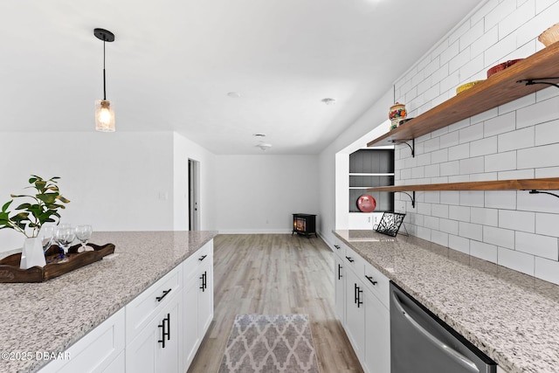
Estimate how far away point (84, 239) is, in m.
1.61
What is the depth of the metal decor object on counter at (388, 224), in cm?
254.9
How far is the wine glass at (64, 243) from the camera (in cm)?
147.0
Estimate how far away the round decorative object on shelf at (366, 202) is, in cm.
364.5
